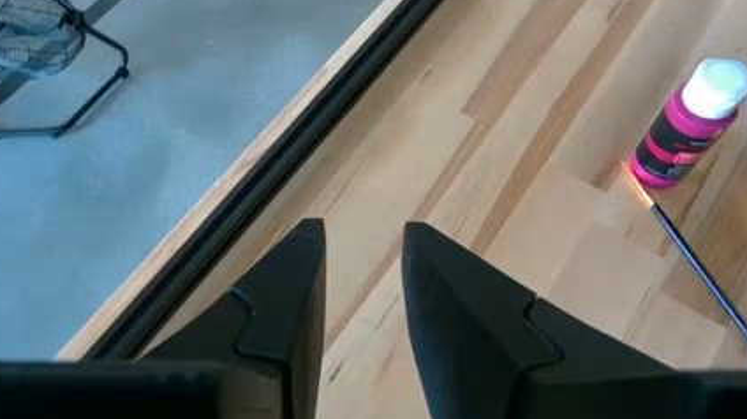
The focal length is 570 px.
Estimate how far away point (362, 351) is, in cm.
34.5
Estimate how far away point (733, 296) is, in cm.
33.1
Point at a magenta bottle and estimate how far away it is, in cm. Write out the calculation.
Pixel: (693, 120)
Edge pixels: (668, 101), (714, 142)
Size in pixels = √((714 − 668)² + (142 − 101)²) = 62 px
Actual size ≈ 3.4 cm
Depth = focal length × actual size ÷ size in pixels = 570 × 3.4 ÷ 62 = 31.3 cm
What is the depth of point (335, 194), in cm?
40.2
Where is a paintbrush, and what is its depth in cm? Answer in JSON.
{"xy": [638, 189], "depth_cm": 37.3}
